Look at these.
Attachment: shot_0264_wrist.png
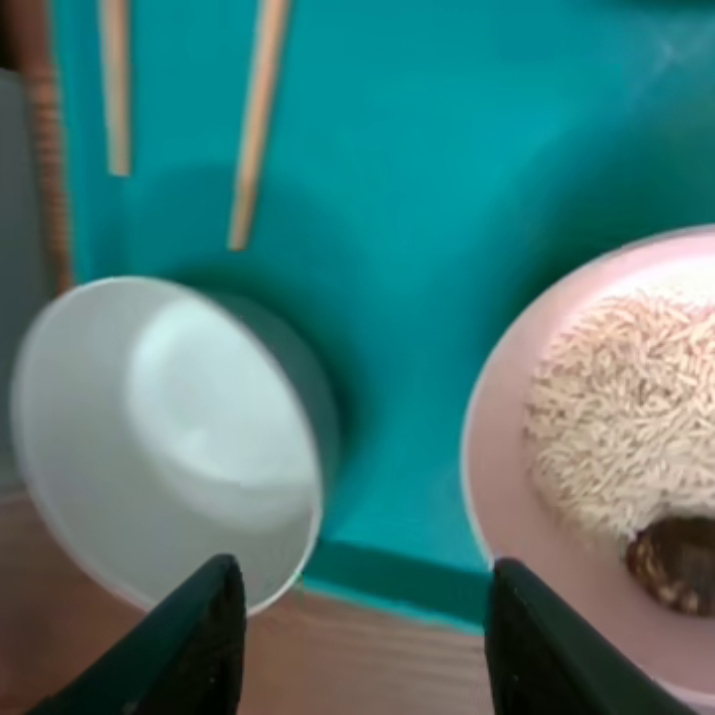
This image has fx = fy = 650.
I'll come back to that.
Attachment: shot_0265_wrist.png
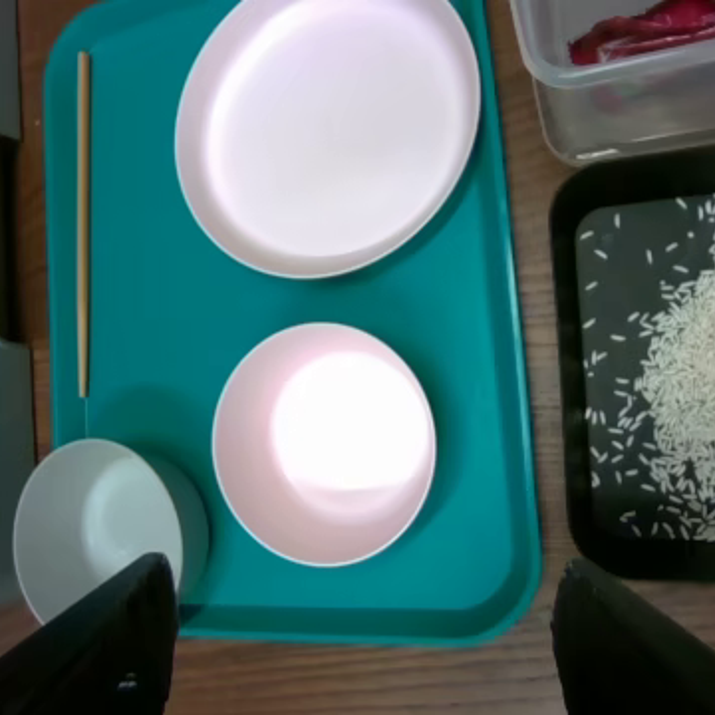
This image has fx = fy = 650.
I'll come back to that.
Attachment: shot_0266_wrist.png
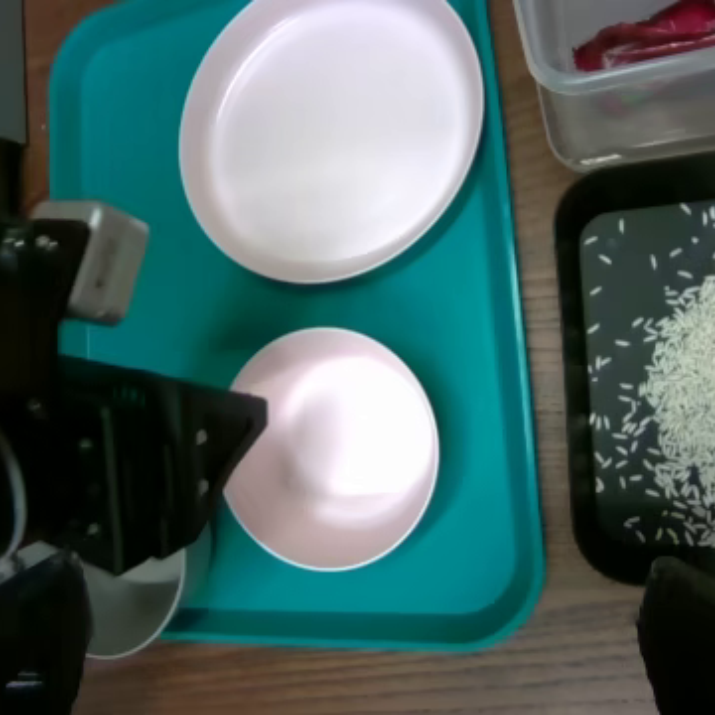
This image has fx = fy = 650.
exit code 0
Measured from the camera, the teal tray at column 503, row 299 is 34 centimeters away.
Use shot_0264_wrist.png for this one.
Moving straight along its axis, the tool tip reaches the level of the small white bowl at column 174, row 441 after 15 centimeters.
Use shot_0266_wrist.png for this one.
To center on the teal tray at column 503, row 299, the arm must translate right.
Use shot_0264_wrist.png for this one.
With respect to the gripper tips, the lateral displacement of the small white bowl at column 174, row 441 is 8 centimeters to the left.
